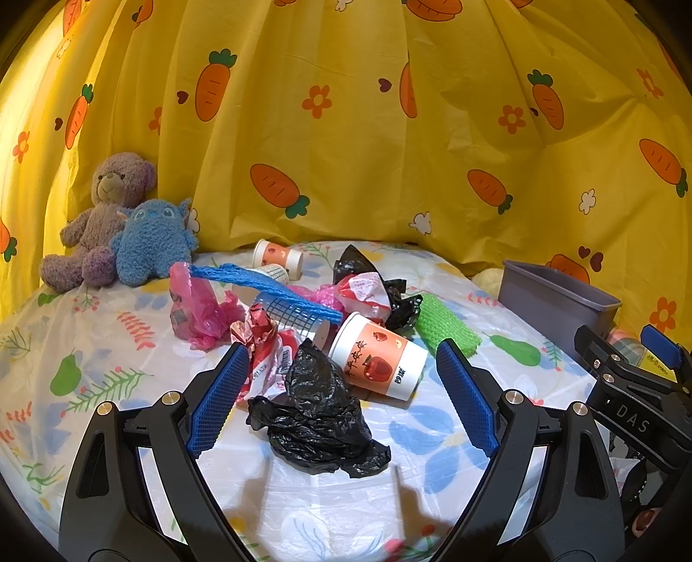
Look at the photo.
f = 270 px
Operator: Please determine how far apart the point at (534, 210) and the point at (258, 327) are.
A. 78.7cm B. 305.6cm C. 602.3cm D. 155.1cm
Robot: A
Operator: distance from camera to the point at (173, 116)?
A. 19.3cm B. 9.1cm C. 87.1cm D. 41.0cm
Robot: D
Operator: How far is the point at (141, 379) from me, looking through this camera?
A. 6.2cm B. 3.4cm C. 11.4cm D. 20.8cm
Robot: D
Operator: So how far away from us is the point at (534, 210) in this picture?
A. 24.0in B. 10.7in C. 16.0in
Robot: A
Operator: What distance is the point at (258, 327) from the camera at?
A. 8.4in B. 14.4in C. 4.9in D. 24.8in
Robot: A
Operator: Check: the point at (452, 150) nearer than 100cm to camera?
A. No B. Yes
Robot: B
